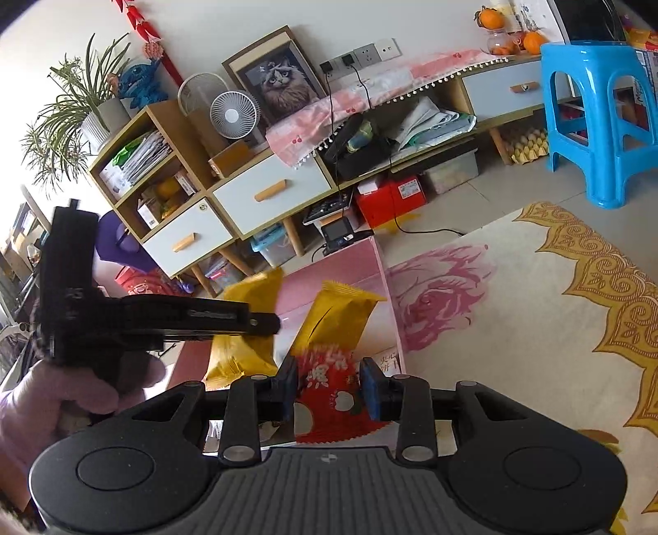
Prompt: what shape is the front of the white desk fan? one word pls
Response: Round

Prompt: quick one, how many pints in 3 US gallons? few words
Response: 24 pints

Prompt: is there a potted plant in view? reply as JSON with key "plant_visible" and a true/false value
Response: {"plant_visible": true}

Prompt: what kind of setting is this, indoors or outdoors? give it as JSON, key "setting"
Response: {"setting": "indoors"}

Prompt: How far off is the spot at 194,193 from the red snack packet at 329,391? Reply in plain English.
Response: Estimated: 1142 mm.

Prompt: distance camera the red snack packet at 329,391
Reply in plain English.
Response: 120 mm.

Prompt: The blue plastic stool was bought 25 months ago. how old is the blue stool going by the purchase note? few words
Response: 25 months

